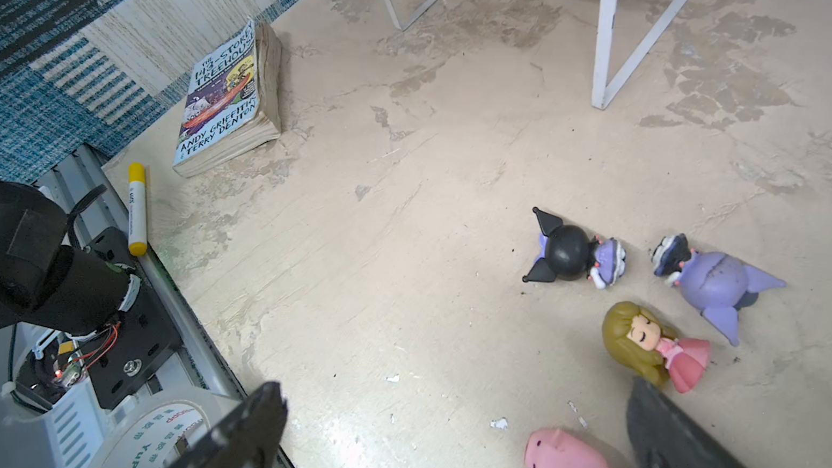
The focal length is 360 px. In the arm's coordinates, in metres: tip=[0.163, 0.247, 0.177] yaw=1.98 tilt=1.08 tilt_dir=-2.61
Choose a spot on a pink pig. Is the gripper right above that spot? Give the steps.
Pink pig: pixel (567, 465)
Where the gripper would land: (514, 441)
Gap right in the image ≈ 0.030 m
Gap up in the image ≈ -0.012 m
Image right, in the arm's axes = (cos(yaw), sin(yaw)) = (cos(1.98), sin(1.98)) = (-0.398, 0.917)
Image up, in the arm's axes = (-sin(yaw), cos(yaw)) = (-0.917, -0.398)
Move = gap right · image right + gap up · image up = 0.030 · (-0.398, 0.917) + (-0.012) · (-0.917, -0.398) = (-0.001, 0.032) m
Target = tip + move = (0.163, 0.247) + (-0.001, 0.032) = (0.162, 0.279) m
Distance to move = √((-0.001)² + 0.032²) = 0.032 m
Lined up (within 0.02 m)? 0.032 ≥ 0.02, so no
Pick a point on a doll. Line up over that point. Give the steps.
Doll: pixel (646, 346)
Where the gripper would land: (514, 441)
Gap right in the image ≈ 0.083 m
Gap up in the image ≈ 0.040 m
Image right, in the arm's axes = (cos(yaw), sin(yaw)) = (cos(1.98), sin(1.98)) = (-0.398, 0.917)
Image up, in the arm's axes = (-sin(yaw), cos(yaw)) = (-0.917, -0.398)
Move = gap right · image right + gap up · image up = 0.083 · (-0.398, 0.917) + 0.040 · (-0.917, -0.398) = (-0.070, 0.060) m
Target = tip + move = (0.163, 0.247) + (-0.070, 0.060) = (0.093, 0.307) m
Distance to move = √((-0.070)² + 0.060²) = 0.092 m
Lined up to begin with (within 0.02 m)? 0.092 ≥ 0.02, so no
